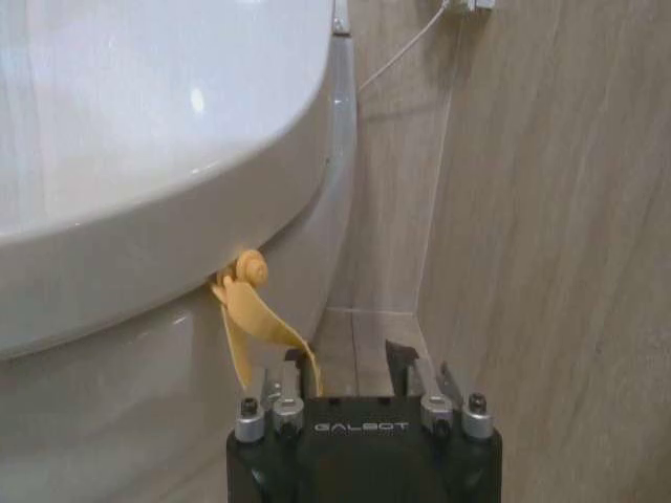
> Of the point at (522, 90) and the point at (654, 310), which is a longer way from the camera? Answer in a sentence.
Given the point at (522, 90) and the point at (654, 310), the farther one from the lens is the point at (522, 90).
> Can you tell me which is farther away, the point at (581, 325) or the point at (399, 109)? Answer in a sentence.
Depth comparison of the point at (581, 325) and the point at (399, 109): the farther is the point at (399, 109).
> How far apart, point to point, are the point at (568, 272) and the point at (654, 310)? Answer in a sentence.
The real-world distance between the point at (568, 272) and the point at (654, 310) is approximately 11.2 centimeters.
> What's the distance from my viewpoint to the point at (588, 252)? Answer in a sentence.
The camera sees the point at (588, 252) at a depth of 39.1 centimeters.
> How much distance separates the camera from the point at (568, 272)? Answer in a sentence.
The point at (568, 272) is at a depth of 42.0 centimeters.
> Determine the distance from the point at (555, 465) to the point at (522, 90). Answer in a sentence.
The point at (555, 465) and the point at (522, 90) are 41.9 centimeters apart.
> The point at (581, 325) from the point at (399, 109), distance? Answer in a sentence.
The direct distance between the point at (581, 325) and the point at (399, 109) works out to 50.0 centimeters.
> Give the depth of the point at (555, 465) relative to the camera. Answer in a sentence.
The distance from the camera to the point at (555, 465) is 41.7 centimeters.
